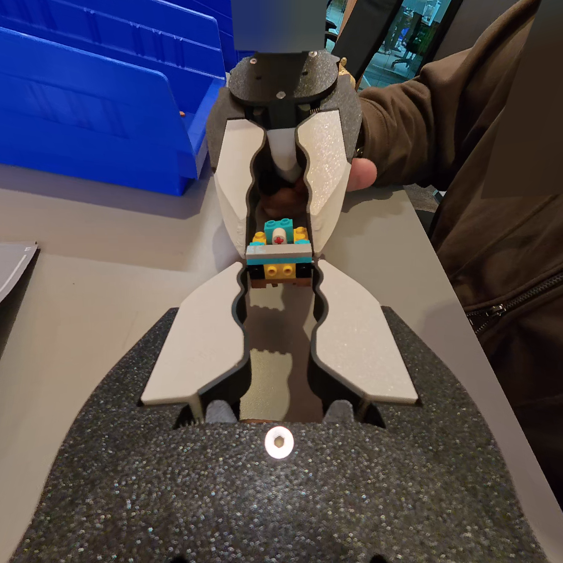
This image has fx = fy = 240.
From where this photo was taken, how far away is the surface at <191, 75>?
305 millimetres.
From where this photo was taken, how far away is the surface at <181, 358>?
73 millimetres.
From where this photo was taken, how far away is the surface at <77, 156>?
204 millimetres.
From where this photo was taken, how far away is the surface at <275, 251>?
118 millimetres.
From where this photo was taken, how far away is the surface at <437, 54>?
634 millimetres.
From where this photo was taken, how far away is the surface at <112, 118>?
176 millimetres.
